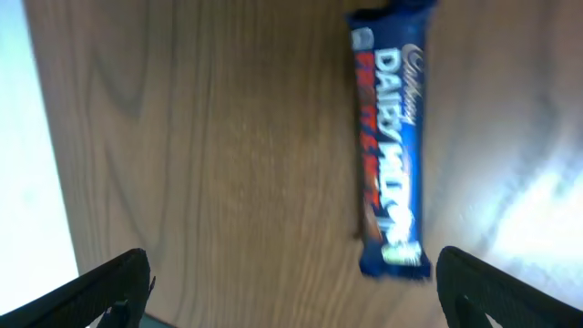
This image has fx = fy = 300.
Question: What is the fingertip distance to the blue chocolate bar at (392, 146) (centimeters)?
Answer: 7.7

